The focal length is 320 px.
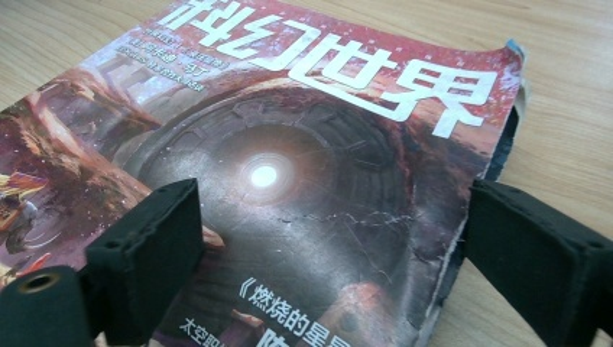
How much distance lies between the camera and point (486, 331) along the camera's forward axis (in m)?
0.111

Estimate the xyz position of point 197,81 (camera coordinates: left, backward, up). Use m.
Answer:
(0.050, -0.144, 0.042)

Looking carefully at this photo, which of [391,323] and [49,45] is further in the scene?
[49,45]

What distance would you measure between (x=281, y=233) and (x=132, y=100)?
0.095 meters

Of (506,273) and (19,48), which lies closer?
(506,273)

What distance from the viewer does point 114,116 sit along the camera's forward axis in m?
0.134

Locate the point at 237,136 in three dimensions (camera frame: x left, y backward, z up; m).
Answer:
(0.027, -0.124, 0.014)

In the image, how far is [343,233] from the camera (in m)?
0.099

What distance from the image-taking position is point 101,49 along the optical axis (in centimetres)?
15.9

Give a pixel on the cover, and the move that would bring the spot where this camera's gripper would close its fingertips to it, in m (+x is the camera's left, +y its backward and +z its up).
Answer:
(289, 166), offset (0.015, -0.002, 0.009)

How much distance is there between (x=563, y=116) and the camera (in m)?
0.165

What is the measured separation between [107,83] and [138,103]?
0.073 feet

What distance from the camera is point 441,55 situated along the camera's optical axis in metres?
0.143

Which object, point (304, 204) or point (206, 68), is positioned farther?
point (206, 68)

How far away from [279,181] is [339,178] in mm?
21

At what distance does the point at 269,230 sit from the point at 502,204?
2.56 inches

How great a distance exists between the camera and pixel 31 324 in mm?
47

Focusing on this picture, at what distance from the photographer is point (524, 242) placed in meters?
0.065
